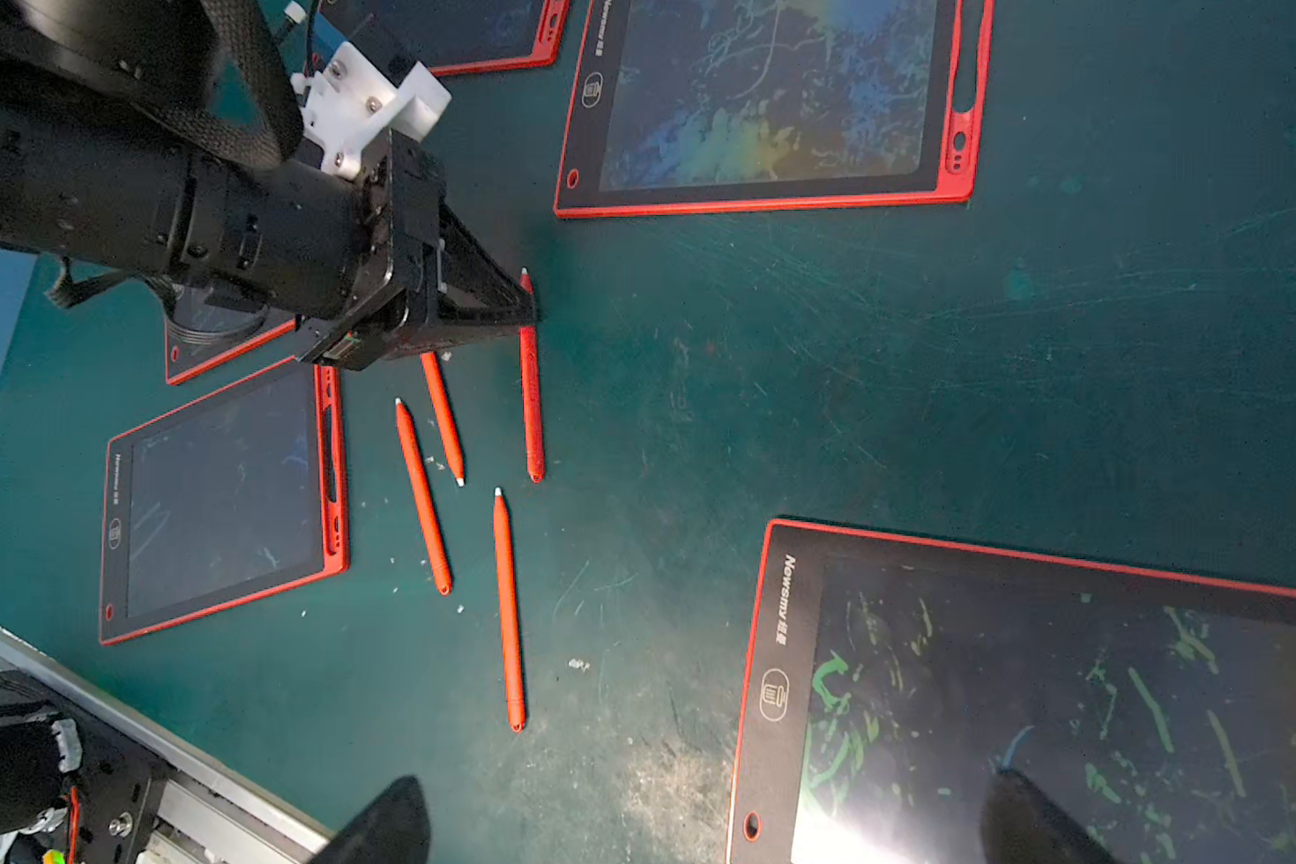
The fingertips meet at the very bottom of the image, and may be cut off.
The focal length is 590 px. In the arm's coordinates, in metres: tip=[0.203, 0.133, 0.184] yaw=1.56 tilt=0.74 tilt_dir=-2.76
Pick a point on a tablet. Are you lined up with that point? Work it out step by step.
Tablet: pixel (224, 481)
Spot straight below the gripper: (829, 690)
Offset right in the image ≈ -0.400 m
Offset up in the image ≈ 0.111 m
Image right, in the arm's axes = (cos(yaw), sin(yaw)) = (cos(1.56), sin(1.56)) = (0.011, 1.000)
Image up, in the arm's axes = (-sin(yaw), cos(yaw)) = (-1.000, 0.011)
Move = offset right × image right + offset up × image up = -0.400 × (0.011, 1.000) + 0.111 × (-1.000, 0.011) = (-0.115, -0.399) m
New position = tip + move = (0.203, 0.133) + (-0.115, -0.399) = (0.088, -0.266) m
Length of the move = √((-0.115)² + (-0.399)²) = 0.415 m
Lined up (within 0.02 m)? 0.415 ≥ 0.02, so no
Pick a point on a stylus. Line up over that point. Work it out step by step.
Stylus: pixel (405, 422)
Spot straight below the gripper: (829, 690)
Offset right in the image ≈ -0.244 m
Offset up in the image ≈ 0.134 m
Image right, in the arm's axes = (cos(yaw), sin(yaw)) = (cos(1.56), sin(1.56)) = (0.011, 1.000)
Image up, in the arm's axes = (-sin(yaw), cos(yaw)) = (-1.000, 0.011)
Move = offset right × image right + offset up × image up = -0.244 × (0.011, 1.000) + 0.134 × (-1.000, 0.011) = (-0.137, -0.243) m
New position = tip + move = (0.203, 0.133) + (-0.137, -0.243) = (0.066, -0.110) m
Length of the move = √((-0.137)² + (-0.243)²) = 0.279 m
Lined up before the move (within 0.02 m)? 0.279 ≥ 0.02, so no
